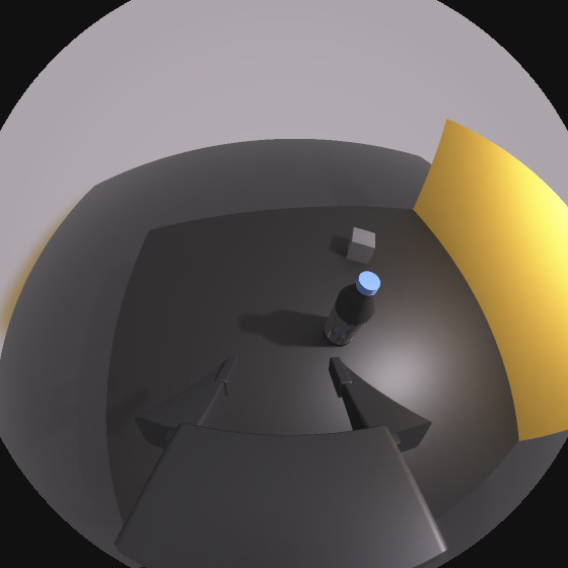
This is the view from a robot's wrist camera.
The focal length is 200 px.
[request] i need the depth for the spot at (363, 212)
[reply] 62.5 cm
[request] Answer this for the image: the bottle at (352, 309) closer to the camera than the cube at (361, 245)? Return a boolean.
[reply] true
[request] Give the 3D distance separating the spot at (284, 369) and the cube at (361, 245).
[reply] 32.4 cm
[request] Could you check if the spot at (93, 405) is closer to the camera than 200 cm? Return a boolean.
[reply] true
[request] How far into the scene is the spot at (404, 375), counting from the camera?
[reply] 32.0 cm
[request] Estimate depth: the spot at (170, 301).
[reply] 41.5 cm
